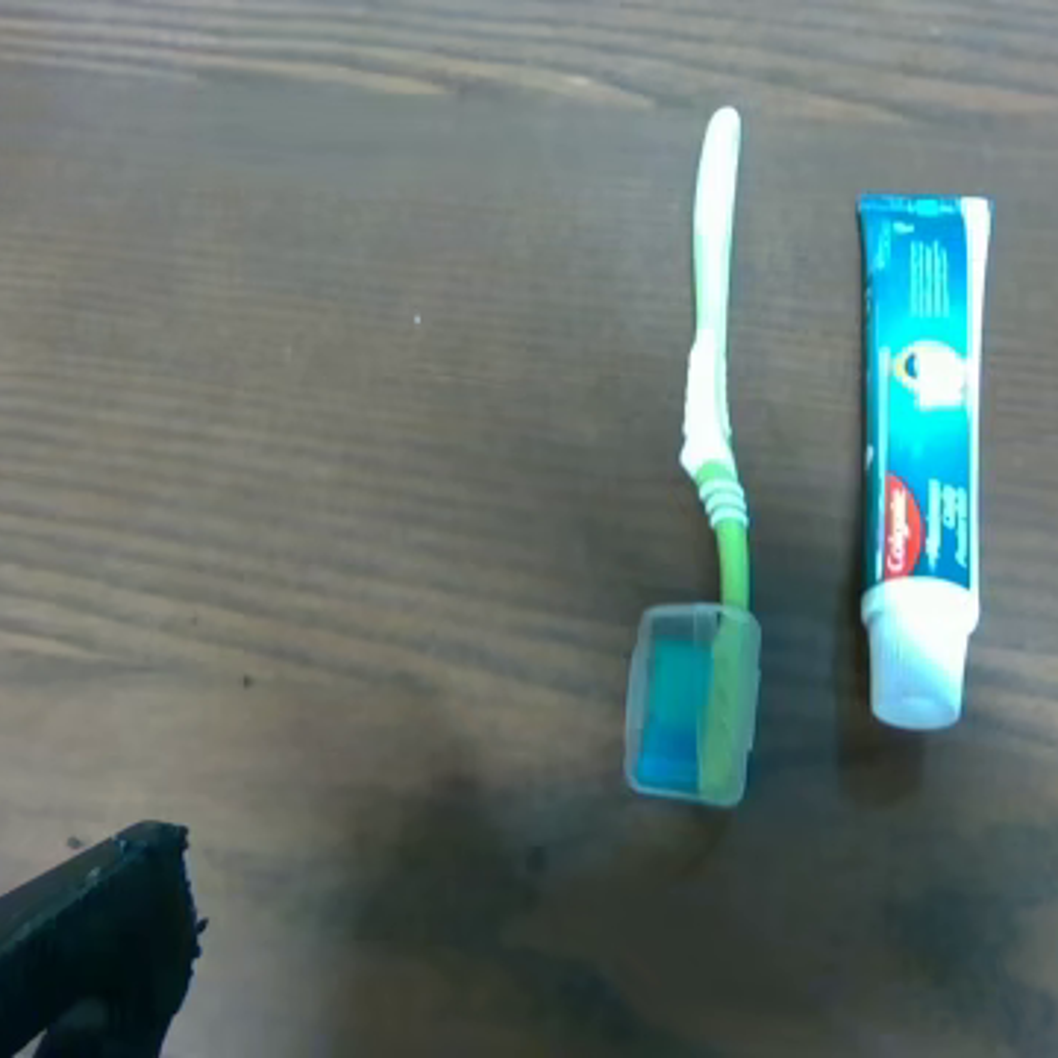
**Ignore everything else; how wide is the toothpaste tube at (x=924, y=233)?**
2.2 cm.

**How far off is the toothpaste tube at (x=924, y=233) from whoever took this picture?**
23.3 cm.

